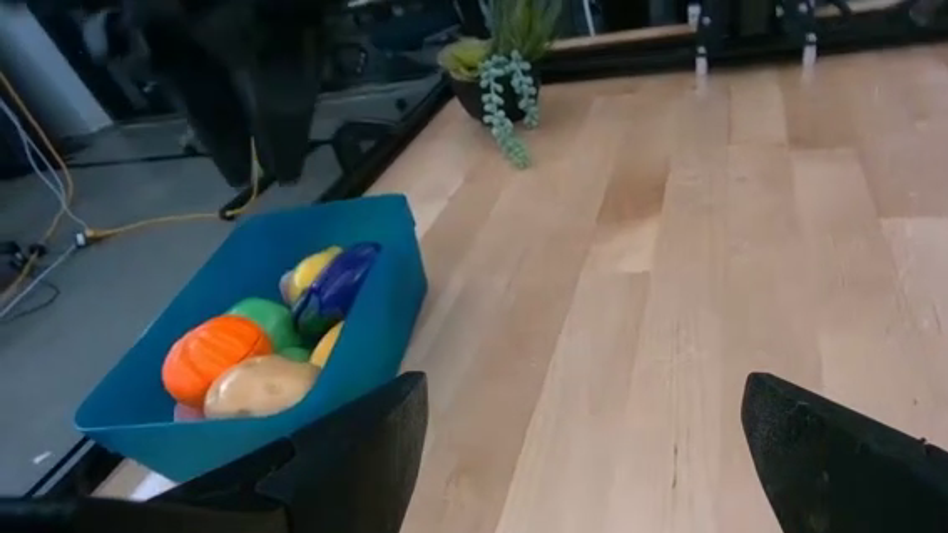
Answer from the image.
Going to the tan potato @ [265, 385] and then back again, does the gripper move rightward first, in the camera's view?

no

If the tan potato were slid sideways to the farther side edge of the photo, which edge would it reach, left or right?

right

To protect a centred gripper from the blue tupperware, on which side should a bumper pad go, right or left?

left

